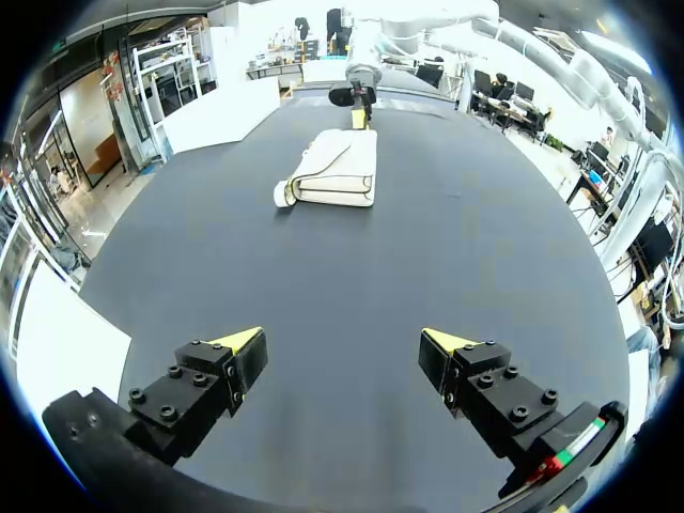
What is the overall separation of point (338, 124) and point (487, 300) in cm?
63.4

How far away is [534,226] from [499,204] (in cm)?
10.1

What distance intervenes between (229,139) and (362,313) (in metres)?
0.631

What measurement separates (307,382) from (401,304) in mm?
143

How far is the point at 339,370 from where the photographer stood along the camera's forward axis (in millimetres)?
217

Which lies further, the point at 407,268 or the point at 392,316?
the point at 407,268

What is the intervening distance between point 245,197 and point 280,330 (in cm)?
27.7

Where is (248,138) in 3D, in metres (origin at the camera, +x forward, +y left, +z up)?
(0.590, 0.287, 0.358)

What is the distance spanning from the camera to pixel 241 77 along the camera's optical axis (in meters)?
3.460

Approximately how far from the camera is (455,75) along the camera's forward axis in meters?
2.828

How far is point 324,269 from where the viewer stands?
29.7 centimetres

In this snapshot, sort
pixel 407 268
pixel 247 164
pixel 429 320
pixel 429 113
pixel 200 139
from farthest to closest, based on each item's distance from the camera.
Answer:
pixel 429 113, pixel 200 139, pixel 247 164, pixel 407 268, pixel 429 320

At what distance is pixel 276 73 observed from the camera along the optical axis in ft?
12.594

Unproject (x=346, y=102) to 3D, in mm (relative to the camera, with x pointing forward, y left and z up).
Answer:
(468, -13, 377)

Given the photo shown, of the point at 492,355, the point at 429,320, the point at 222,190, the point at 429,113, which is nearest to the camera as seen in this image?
the point at 492,355

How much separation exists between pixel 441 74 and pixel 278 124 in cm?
368.9

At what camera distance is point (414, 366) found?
21.8 cm

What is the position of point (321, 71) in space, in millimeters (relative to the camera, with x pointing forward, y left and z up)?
(1214, 145, 1305)

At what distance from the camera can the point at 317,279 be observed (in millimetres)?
288

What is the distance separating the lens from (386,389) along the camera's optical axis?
8.00 inches

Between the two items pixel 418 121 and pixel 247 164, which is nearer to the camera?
pixel 247 164

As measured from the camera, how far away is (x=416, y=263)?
30.2cm

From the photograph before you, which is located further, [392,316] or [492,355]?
[392,316]
